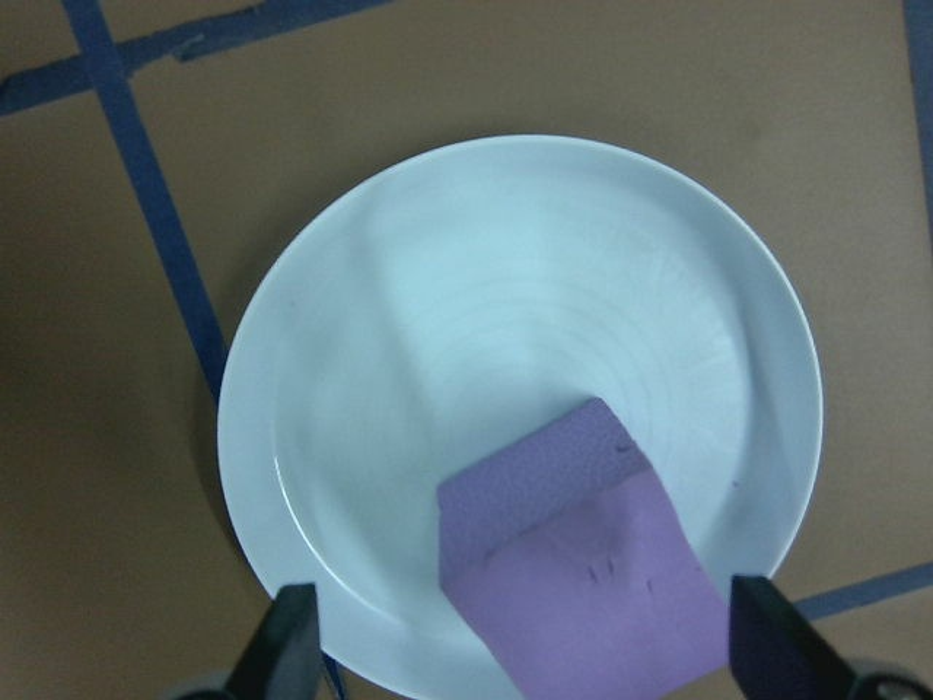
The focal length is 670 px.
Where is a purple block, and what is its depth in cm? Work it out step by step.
Location: (583, 576)
Edges: (474, 632), (679, 520)
Span in pixels = sqrt((679 - 474)^2 + (632 - 520)^2) = 234 px
True span: about 6.0 cm
Distance from the camera = focal length * true span / span in pixels = 670 * 6.0 / 234 = 17.2 cm
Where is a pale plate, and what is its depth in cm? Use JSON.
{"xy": [438, 365], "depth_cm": 21.9}
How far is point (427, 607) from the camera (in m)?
0.236
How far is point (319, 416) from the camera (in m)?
0.219
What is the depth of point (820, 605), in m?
0.254
